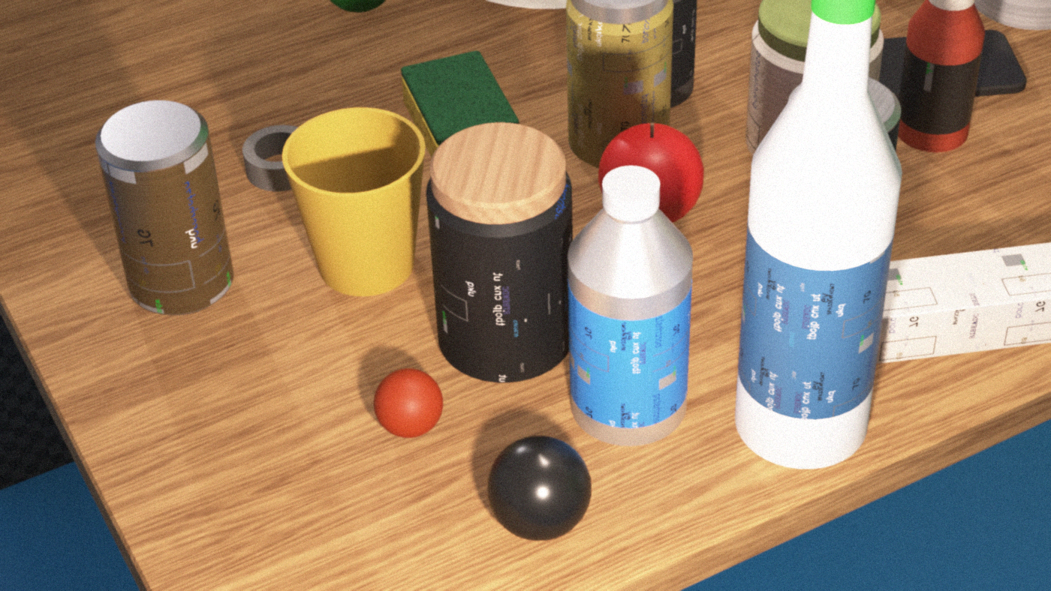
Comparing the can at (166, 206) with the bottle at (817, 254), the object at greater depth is the can.
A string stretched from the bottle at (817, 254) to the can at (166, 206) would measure 39 cm.
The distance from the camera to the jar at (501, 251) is 105 cm.
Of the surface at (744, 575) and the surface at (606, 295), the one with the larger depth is the surface at (744, 575).
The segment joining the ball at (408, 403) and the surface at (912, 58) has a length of 42 cm.
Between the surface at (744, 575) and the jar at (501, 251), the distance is 112 cm.
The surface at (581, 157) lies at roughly 127 cm from the camera.
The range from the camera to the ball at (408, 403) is 107 cm.
